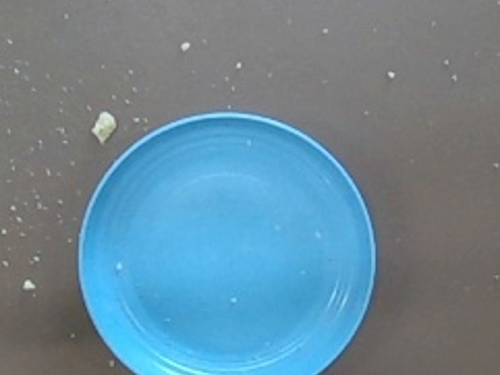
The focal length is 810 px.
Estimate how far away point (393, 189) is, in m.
0.549
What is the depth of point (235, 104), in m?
0.534
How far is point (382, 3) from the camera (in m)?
0.520
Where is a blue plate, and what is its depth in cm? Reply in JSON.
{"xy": [225, 233], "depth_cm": 54.9}
